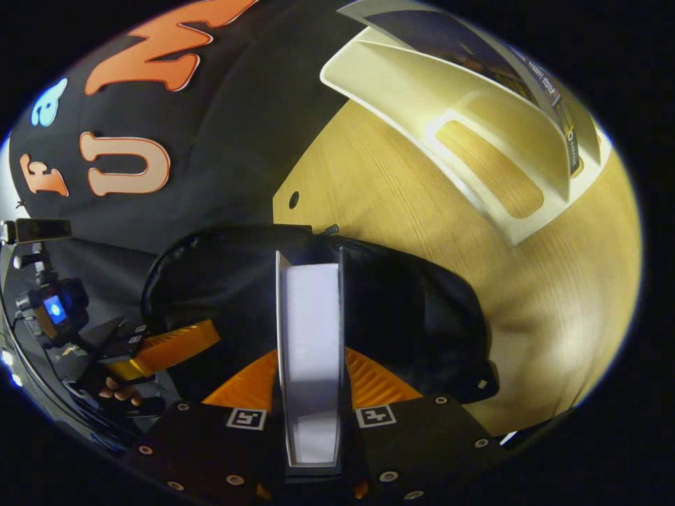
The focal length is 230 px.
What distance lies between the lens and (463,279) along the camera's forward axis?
0.21 m

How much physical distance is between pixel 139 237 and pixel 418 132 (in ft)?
3.33

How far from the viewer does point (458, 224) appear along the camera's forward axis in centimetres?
23.6

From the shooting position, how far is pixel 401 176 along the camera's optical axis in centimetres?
31.6

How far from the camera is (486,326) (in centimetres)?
18.1

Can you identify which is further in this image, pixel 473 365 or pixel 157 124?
pixel 157 124

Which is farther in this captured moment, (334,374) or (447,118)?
(447,118)

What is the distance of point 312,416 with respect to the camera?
0.306ft

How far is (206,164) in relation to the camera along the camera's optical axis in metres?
0.51

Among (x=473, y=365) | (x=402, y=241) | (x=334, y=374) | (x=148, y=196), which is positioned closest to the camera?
(x=334, y=374)

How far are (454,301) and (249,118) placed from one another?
0.57 meters

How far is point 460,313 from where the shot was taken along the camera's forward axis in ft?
0.63

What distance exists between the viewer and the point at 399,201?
313 mm

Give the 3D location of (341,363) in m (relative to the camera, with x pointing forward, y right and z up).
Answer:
(0.104, 0.004, -0.064)

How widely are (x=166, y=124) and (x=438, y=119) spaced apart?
555 millimetres

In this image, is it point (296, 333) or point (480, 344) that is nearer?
point (296, 333)

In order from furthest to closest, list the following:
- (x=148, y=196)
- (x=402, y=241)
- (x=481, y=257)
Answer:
(x=148, y=196), (x=402, y=241), (x=481, y=257)

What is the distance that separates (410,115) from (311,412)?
0.35 metres

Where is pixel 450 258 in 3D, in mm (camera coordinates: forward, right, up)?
(239, 130, -6)

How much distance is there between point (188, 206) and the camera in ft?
2.12

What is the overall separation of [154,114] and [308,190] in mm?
456

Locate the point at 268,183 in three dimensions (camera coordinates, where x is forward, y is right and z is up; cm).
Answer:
(68.5, -21.6, 26.1)

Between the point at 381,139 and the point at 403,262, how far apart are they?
276 millimetres
